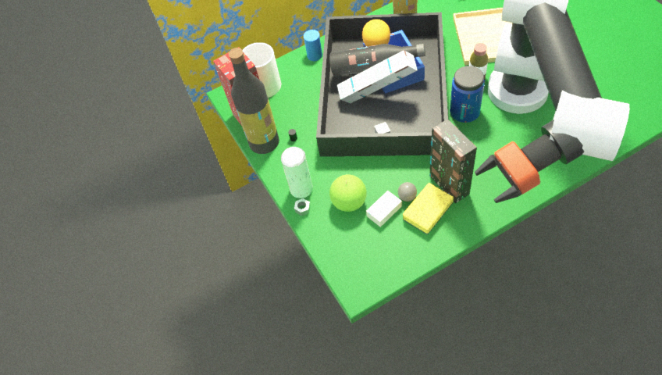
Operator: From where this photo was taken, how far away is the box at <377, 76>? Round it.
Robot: About 1.5 m
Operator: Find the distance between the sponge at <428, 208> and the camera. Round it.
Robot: About 1.3 m
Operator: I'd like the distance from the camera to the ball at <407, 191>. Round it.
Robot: About 1.4 m
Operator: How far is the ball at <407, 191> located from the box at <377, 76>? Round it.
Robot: About 0.3 m
